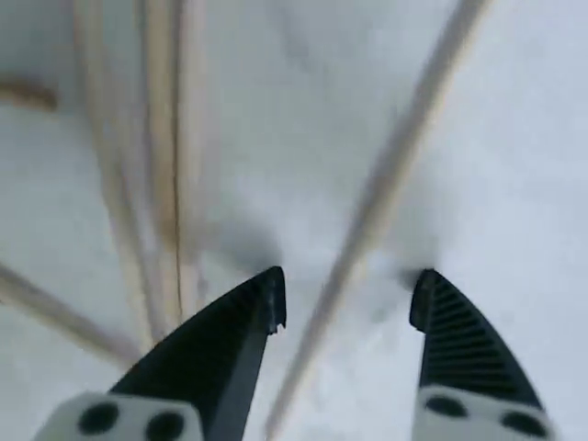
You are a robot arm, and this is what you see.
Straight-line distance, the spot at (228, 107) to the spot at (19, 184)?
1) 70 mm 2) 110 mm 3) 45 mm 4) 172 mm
1)
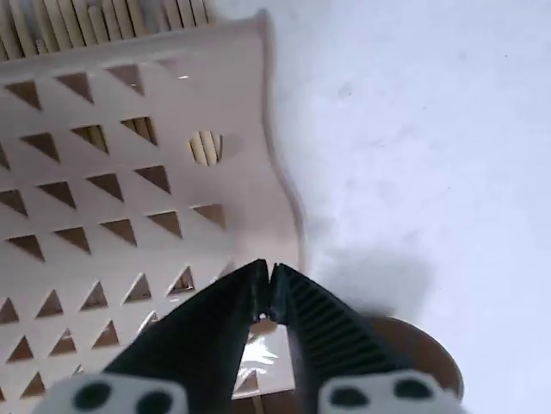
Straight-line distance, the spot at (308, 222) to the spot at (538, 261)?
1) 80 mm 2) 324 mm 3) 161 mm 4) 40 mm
3)
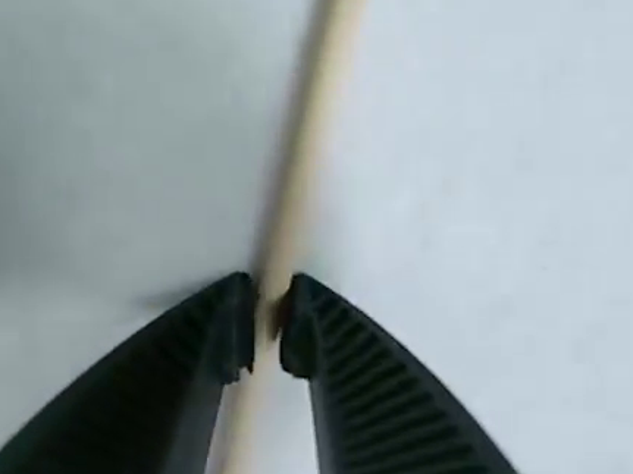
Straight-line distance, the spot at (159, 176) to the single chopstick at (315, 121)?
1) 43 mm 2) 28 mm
2)
